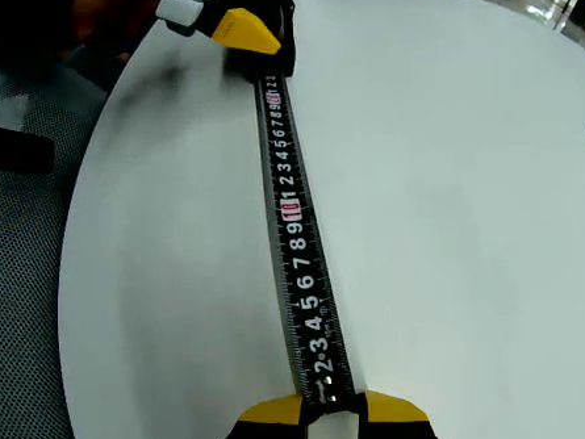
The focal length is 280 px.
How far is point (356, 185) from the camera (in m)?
0.165
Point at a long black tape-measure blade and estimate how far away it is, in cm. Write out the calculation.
Location: (308, 305)
Opposite edges: (272, 250), (320, 239)
Size in pixels = sqrt((320 - 272)^2 + (250 - 239)^2) = 49 px
Real size: about 2.2 cm
Distance = focal length * real size / size in pixels = 280 * 2.2 / 49 = 12.6 cm
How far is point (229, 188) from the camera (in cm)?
16.3
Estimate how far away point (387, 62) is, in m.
0.212
